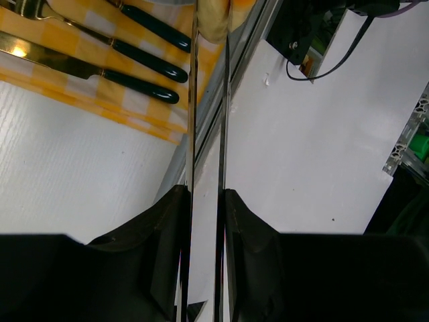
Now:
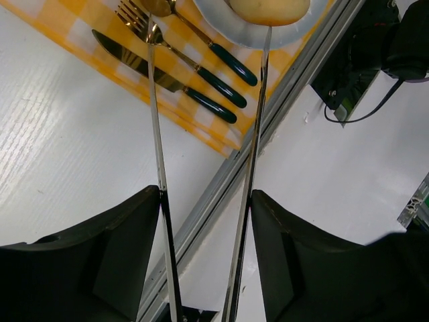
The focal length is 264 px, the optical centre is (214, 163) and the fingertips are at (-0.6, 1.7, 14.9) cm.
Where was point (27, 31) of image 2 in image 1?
out of view
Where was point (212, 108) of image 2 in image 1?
[144, 89]
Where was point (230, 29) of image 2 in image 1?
out of view
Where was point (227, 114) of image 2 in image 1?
[165, 93]
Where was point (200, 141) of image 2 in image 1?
[139, 131]
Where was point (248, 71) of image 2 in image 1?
[181, 35]
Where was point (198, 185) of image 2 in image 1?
[150, 181]
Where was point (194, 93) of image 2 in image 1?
[116, 75]
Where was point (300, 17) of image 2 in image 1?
out of view
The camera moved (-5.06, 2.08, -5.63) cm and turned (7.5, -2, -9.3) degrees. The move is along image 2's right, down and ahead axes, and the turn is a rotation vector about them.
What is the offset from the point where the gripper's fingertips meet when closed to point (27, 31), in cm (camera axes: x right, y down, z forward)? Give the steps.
In image 1: out of view, so can't triangulate
Depth ≈ 24.1 cm
Right of the camera ≈ -17.3 cm
Down from the camera ≈ -12.2 cm
Offset = (right, down, depth) - fingertips = (-17.3, -12.2, 24.1) - (-0.6, 1.7, 14.9) = (-16.7, -13.9, 9.2) cm
Would the fingertips close on that exact spot? no
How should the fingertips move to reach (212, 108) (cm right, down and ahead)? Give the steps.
In image 1: (144, 89)
Lens distortion: small
Corrected for the turn = (144, 89) rotated by (-7.5, 2, 9.3) degrees = (165, 116)
Parallax in x = 165 - 212 = -47 px
Pixels from centre = 165 - 214 = -49 px
Depth = (focal length · move right - pixels from centre · move ahead) / parallax = (264 · (-5.06) - (-49) · (-5.63)) / (-47) = (-1335.84 - 275.87) / (-47) = -1611.71 / (-47) = 34.3 cm
Right of the camera = (x - centre x) · depth / focal length = (212 - 214) · 34.3 / 264 = -0.3 cm
Down from the camera = (y - centre y) · depth / focal length = (108 - 163) · 34.3 / 264 = -7.1 cm
Offset = (right, down, depth) - fingertips = (-0.3, -7.1, 34.3) - (-0.6, 1.7, 14.9) = (0.3, -8.8, 19.4) cm
Would the fingertips close on that exact spot? no
